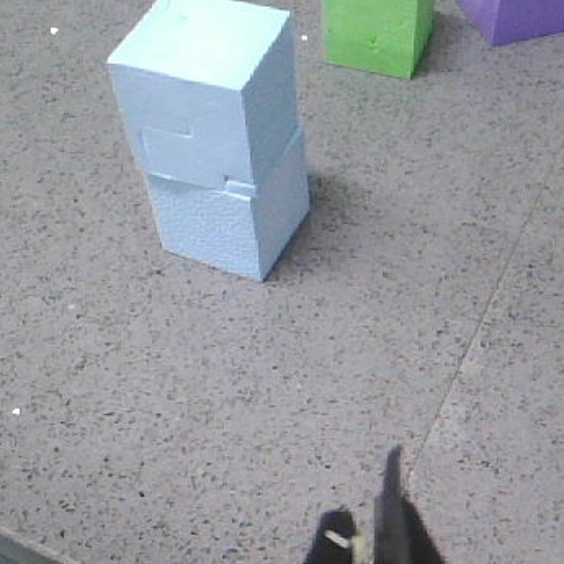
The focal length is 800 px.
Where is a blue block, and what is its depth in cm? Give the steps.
Position in the image: (203, 74)
Endpoints: (111, 75), (294, 105)
Span in the image = √((294 - 111)² + (105 - 75)²) = 185 px
Physical span ≈ 8.4 cm
Distance = focal length × physical span / span in the image = 800 × 8.4 / 185 = 36.3 cm
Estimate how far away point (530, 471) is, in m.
0.360
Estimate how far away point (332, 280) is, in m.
0.423
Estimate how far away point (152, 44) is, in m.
0.345
